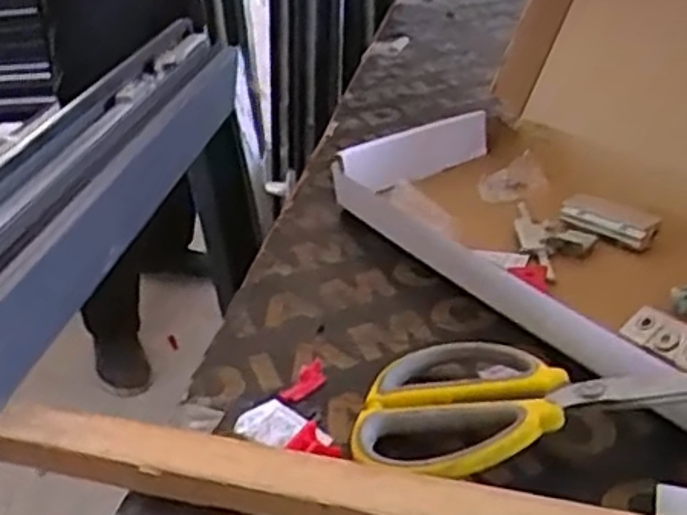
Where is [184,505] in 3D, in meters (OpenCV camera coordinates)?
(-0.065, 0.102, 0.357)

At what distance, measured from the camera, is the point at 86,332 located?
6.434 ft

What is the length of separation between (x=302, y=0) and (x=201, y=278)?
1.014 meters

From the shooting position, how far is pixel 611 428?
359 mm

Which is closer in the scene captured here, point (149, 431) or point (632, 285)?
point (149, 431)

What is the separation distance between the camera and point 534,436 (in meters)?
0.343

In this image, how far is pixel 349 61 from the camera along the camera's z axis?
144.6 cm

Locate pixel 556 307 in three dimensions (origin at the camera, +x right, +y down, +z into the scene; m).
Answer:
(0.103, 0.024, 0.417)

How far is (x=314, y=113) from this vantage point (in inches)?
55.02

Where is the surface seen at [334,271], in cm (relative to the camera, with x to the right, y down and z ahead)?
(-0.5, 0.8, 51.6)

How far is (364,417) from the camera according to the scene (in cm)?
38.1

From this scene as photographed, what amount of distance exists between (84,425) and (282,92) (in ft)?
3.679

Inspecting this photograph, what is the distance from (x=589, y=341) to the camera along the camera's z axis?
1.352 feet

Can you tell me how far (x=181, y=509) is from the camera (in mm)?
355

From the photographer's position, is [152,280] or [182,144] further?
[152,280]

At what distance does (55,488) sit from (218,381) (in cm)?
121.1

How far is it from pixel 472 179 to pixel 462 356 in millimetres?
223

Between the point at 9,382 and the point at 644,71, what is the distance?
21.31 inches

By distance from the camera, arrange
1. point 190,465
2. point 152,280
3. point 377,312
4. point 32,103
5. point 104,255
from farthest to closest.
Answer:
point 32,103
point 152,280
point 104,255
point 377,312
point 190,465

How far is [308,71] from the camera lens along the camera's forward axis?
1401mm

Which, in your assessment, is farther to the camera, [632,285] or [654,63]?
[654,63]

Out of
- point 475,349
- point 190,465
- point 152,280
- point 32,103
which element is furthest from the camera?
point 32,103

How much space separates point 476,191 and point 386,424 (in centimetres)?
25.7
